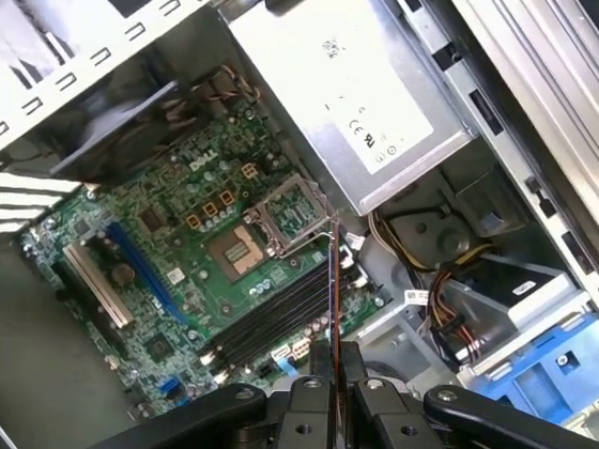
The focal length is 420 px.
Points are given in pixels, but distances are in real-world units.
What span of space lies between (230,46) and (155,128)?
74mm

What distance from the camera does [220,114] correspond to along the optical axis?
0.38 metres

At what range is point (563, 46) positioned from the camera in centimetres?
38.5

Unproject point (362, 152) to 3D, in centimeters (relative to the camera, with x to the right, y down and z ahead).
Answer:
(3.5, -4.0, 23.6)

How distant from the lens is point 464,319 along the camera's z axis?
0.35 metres

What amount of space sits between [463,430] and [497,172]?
17.2 centimetres

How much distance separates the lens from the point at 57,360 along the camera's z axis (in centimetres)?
33.9

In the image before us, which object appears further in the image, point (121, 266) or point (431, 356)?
point (121, 266)

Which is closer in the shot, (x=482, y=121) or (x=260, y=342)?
(x=482, y=121)

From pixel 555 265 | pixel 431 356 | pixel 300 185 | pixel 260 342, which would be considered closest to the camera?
pixel 555 265

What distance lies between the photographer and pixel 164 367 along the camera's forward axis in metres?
0.39

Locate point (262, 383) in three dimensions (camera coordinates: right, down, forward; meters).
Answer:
(-0.034, 0.148, 0.388)

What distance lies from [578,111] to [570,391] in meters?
0.28

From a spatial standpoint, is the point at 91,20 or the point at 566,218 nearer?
the point at 566,218

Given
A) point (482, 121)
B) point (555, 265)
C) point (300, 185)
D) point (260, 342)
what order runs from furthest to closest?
point (260, 342)
point (300, 185)
point (555, 265)
point (482, 121)

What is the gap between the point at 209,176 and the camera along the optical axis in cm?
37.3

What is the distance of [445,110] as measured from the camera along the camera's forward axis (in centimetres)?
23.5

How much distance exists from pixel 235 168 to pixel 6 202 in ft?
0.59

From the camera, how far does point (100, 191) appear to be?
0.38 meters

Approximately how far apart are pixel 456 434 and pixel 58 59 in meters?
0.42

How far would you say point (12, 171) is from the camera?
0.27 m

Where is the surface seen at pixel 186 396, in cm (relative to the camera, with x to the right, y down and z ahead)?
(-10.5, 15.9, 38.6)

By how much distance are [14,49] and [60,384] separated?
296mm
